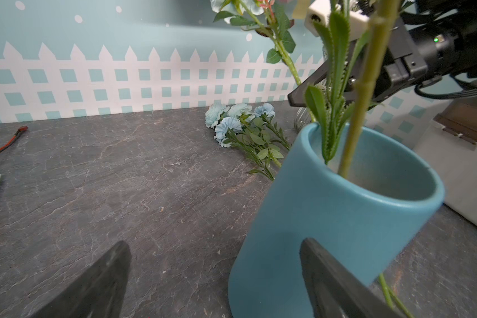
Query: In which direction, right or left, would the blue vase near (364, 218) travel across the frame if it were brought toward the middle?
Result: Left.
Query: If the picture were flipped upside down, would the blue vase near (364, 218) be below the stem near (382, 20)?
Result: No.
